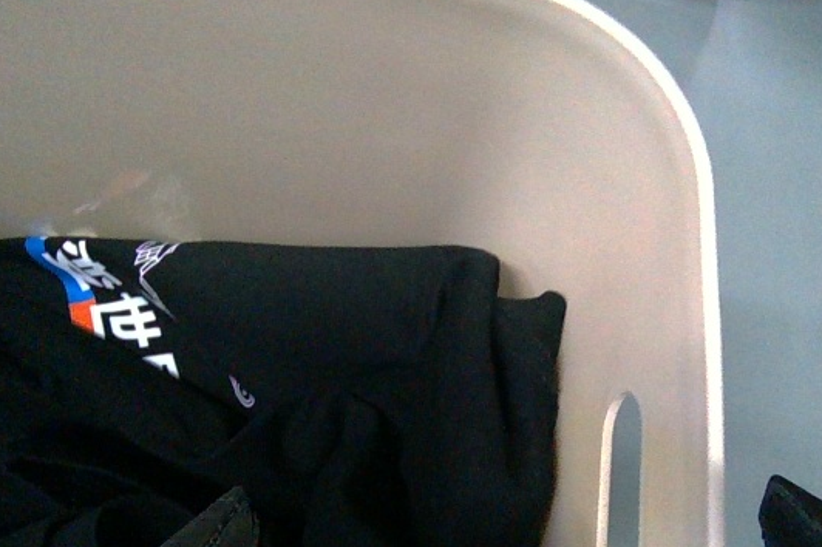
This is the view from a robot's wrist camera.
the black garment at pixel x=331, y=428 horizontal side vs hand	Left.
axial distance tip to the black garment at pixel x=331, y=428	15 centimetres.
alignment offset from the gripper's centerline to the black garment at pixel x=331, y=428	6 centimetres left, 9 centimetres down.
